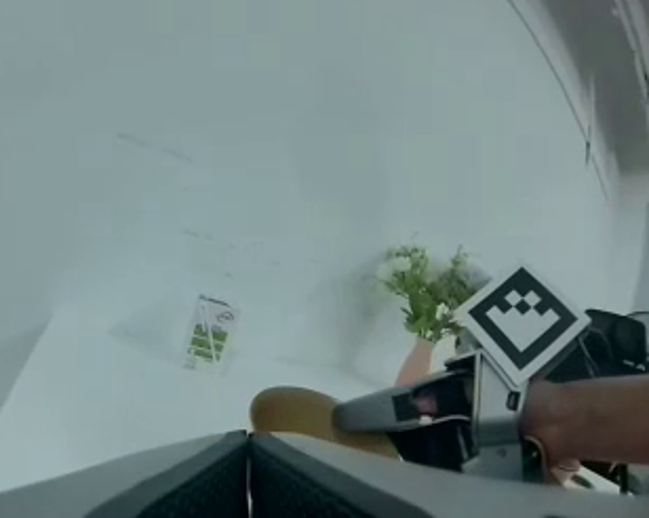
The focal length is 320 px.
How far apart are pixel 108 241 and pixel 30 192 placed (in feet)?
0.45

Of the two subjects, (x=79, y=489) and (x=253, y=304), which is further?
(x=253, y=304)

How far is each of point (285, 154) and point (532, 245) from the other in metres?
1.16

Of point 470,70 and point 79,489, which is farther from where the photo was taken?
point 470,70

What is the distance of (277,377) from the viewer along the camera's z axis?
19.96 inches

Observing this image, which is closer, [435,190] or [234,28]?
[234,28]

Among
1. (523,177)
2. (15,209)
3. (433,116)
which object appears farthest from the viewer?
(523,177)

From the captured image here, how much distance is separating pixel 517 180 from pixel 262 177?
0.99m

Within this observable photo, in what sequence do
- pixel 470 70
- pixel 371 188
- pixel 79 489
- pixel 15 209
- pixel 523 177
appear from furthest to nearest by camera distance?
pixel 523 177
pixel 470 70
pixel 371 188
pixel 15 209
pixel 79 489

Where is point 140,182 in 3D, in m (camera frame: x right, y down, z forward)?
(-0.269, -0.120, 0.414)

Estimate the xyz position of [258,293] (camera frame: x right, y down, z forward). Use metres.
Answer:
(-0.118, 0.063, 0.560)

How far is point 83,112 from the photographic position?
349 millimetres

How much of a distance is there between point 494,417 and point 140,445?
0.27 metres

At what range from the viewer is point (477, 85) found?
2.916ft

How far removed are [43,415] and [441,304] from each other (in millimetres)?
651

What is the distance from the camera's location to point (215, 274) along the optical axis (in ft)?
1.67

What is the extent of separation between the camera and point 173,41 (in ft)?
1.34

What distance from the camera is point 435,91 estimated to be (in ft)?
2.54

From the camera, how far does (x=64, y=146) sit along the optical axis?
1.115 ft

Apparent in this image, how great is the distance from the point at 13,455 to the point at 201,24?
2.005ft

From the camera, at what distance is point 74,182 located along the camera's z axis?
35.6 cm

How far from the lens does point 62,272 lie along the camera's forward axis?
0.36 metres

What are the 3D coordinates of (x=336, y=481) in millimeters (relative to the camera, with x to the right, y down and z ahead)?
(5, 57, 73)
